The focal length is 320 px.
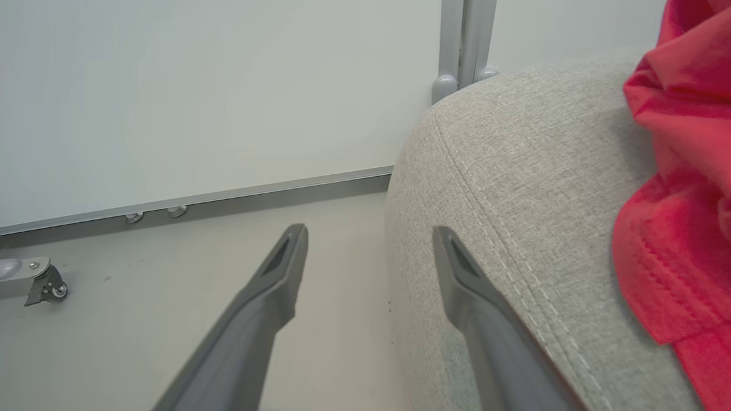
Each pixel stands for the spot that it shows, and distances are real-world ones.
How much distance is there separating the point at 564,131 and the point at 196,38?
0.461 m

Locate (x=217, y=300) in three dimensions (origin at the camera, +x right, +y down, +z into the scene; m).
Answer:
(-0.247, 0.159, 0.512)

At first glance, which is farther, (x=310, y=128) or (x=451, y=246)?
(x=310, y=128)

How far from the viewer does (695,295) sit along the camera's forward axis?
0.282 ft

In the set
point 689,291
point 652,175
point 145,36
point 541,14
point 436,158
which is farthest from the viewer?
point 541,14

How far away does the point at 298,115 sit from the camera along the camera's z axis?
1.680 ft

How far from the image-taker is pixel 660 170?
0.122 metres

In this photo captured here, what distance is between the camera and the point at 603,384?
95mm

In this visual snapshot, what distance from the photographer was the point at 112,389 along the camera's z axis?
421 millimetres

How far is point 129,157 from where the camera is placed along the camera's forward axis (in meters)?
0.523

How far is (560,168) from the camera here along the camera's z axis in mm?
149

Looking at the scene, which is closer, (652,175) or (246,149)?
(652,175)

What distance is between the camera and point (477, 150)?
0.185 meters

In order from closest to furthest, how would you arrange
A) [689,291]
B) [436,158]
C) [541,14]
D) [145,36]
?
1. [689,291]
2. [436,158]
3. [145,36]
4. [541,14]

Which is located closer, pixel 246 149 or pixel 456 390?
pixel 456 390

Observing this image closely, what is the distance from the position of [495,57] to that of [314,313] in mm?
490

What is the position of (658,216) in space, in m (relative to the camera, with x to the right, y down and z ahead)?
(0.091, 0.003, 0.097)

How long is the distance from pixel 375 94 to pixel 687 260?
46.6 centimetres

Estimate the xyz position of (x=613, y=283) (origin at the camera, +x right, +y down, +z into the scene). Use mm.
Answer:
(86, 27, 108)

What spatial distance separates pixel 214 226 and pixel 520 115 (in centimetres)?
61.4

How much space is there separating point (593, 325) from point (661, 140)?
7.6 cm

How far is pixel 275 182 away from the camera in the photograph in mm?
597

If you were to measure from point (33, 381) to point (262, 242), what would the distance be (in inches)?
15.87
